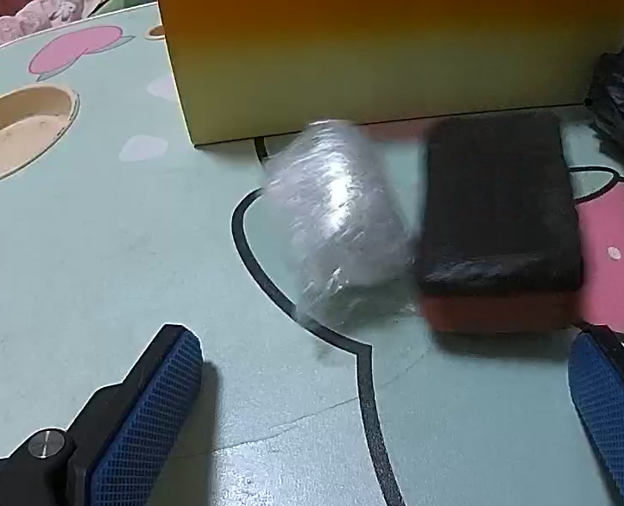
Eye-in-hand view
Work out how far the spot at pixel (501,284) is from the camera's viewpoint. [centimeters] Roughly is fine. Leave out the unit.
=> 11
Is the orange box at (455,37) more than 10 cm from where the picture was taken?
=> Yes.
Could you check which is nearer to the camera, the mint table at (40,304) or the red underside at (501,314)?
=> red underside
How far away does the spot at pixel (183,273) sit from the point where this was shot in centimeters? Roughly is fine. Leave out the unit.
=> 15
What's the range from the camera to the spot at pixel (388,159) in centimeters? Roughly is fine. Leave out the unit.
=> 17
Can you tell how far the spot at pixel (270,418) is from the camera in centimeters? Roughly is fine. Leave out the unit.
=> 12
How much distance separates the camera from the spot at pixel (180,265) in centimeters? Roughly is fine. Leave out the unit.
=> 15
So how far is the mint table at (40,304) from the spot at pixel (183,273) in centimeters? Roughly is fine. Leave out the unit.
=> 5
